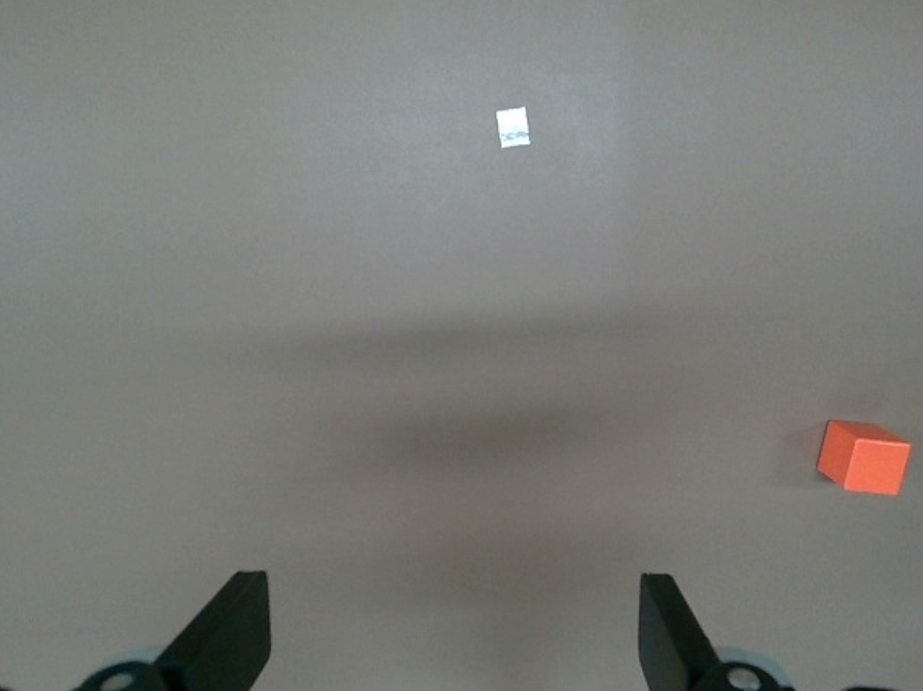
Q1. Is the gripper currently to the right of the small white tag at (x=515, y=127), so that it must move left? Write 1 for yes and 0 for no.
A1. 0

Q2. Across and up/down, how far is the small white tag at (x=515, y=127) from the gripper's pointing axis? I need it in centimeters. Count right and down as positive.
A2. (2.5, -21.4)

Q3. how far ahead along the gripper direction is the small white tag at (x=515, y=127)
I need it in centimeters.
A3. 37.6

